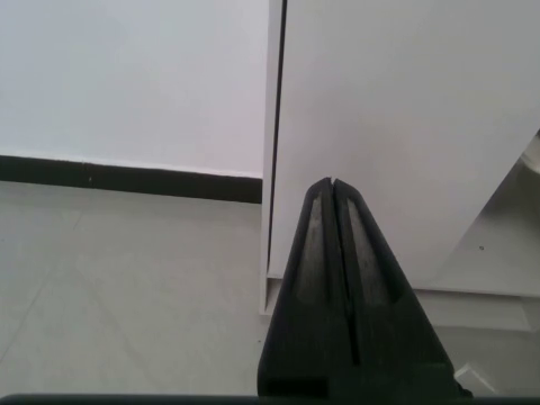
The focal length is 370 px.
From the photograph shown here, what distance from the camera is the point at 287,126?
215 millimetres

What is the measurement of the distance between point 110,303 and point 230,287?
0.431 ft

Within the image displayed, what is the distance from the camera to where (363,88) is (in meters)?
0.194

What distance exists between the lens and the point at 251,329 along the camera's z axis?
406mm

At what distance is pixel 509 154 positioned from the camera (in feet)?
0.719

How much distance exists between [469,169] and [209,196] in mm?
348

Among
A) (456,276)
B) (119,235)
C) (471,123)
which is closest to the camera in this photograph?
(471,123)

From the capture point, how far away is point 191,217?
49.2 cm

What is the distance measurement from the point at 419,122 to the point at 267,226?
0.134 metres

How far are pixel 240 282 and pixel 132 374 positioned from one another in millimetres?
143

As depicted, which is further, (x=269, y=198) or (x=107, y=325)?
(x=107, y=325)

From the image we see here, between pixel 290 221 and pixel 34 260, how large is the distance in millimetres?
344

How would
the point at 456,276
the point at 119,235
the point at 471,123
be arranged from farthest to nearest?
the point at 119,235 > the point at 456,276 > the point at 471,123

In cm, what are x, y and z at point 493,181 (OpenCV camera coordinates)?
(15.2, -1.4, 23.6)

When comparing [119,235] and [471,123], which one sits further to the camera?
[119,235]

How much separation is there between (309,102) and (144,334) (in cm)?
31.9

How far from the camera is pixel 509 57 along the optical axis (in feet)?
0.579

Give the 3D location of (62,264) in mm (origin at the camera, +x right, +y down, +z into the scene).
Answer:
(-243, 74, 448)

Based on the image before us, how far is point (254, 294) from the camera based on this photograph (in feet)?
1.412

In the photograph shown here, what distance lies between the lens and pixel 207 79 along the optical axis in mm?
394

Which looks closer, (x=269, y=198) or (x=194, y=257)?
(x=269, y=198)

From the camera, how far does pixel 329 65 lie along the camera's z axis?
18.7 cm

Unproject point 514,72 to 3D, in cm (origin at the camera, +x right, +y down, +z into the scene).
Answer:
(12.9, -6.9, 18.1)
